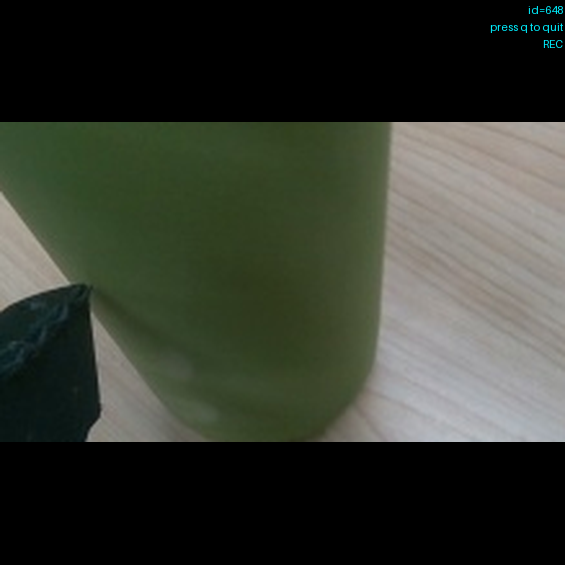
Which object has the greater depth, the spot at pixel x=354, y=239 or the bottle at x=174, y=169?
The spot at pixel x=354, y=239.
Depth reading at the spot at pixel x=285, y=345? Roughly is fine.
12 cm.
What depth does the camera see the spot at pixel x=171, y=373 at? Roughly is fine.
13 cm.
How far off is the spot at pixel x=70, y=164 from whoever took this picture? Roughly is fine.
8 cm.
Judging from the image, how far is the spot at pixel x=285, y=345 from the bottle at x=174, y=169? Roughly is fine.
5 cm.
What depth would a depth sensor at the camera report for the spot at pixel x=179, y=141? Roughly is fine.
8 cm.
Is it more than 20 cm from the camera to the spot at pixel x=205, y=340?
Nope.
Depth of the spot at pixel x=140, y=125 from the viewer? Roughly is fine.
7 cm.
